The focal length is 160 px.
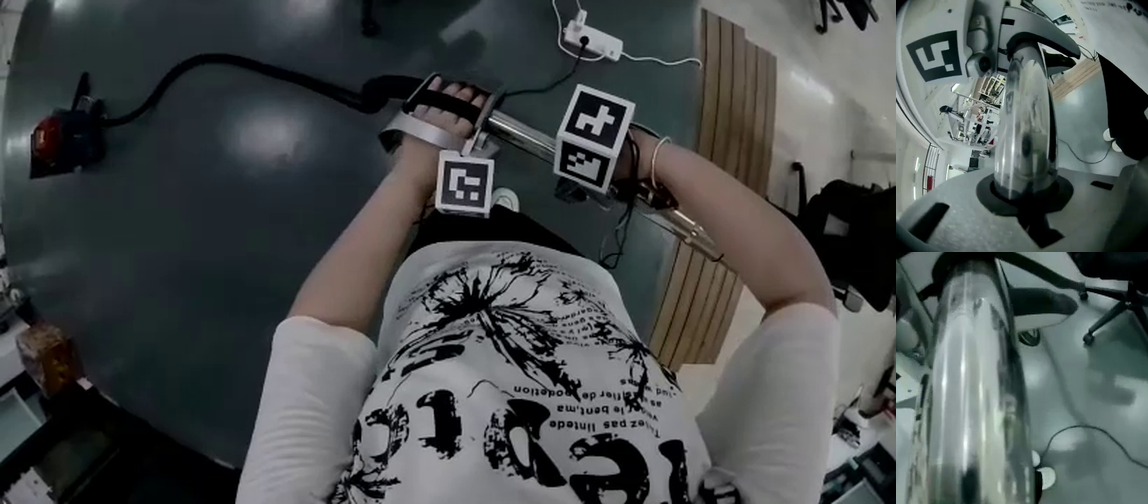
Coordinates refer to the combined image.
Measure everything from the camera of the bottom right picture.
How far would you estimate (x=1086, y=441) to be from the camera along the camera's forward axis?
0.85 metres

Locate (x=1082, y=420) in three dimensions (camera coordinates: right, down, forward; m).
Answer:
(0.343, 0.218, 0.899)

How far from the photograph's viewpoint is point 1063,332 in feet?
3.87

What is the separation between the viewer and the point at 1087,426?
0.88 m

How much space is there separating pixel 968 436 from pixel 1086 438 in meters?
0.88

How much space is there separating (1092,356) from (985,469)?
1.05 m

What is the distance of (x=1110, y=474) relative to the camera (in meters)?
0.73

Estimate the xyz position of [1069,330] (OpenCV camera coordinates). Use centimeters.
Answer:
(32.1, -32.0, 117.2)

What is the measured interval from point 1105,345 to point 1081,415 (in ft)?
1.49

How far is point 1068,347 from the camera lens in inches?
44.01

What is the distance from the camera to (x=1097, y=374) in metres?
0.98

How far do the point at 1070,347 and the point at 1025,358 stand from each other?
0.30 m

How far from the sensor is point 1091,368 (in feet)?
3.30

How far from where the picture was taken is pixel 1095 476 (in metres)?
0.75

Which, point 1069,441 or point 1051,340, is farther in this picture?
point 1051,340

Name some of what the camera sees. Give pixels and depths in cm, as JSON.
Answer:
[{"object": "tube", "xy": [968, 459], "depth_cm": 10.5}]
